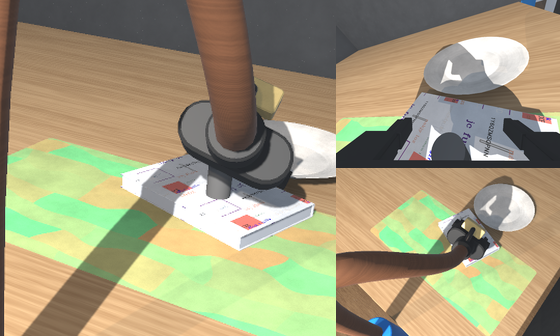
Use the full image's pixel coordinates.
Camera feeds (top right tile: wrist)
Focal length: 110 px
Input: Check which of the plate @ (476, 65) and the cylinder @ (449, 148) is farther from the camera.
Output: the plate
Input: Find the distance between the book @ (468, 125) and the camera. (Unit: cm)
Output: 13.8cm
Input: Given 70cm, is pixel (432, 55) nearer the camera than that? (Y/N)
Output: Y
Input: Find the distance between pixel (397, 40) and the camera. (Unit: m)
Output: 0.779m
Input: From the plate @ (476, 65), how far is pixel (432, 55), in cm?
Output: 19.2cm
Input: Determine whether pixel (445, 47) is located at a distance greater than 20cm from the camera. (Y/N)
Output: Y
